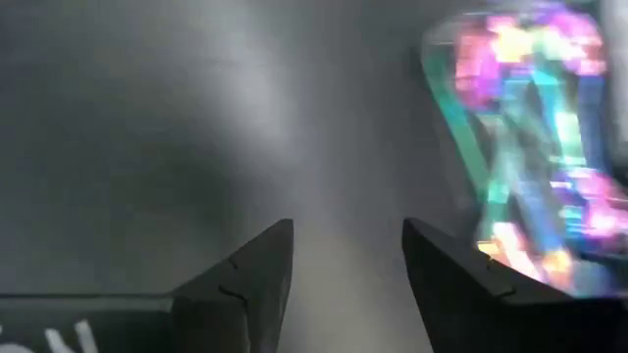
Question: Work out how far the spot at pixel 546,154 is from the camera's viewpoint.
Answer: The depth is 10.0 inches.

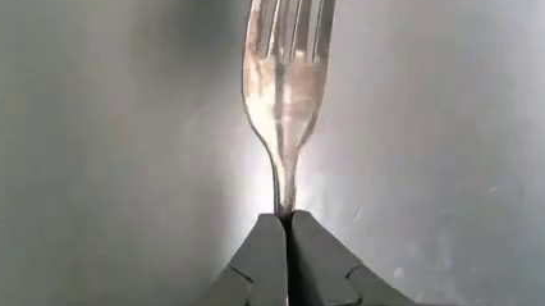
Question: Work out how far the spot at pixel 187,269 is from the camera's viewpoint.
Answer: The depth is 7.1 inches.

